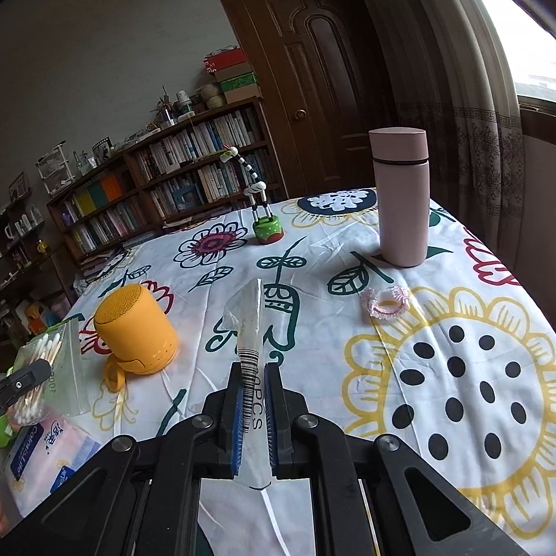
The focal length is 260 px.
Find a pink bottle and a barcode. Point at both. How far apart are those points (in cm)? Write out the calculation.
Pink bottle: at (399, 149), depth: about 19.5 cm
Barcode: at (249, 358), depth: about 11.4 cm
Gap across the image: about 22.0 cm
Depth gap = 19.5 - 11.4 = 8.1 cm
Straight-line distance = sqrt(gap across the image^2 + depth gap^2) = sqrt(22.0^2 + 8.1^2) = 23.4 cm
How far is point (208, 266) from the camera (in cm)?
41.1
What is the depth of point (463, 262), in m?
0.249
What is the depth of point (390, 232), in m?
0.269
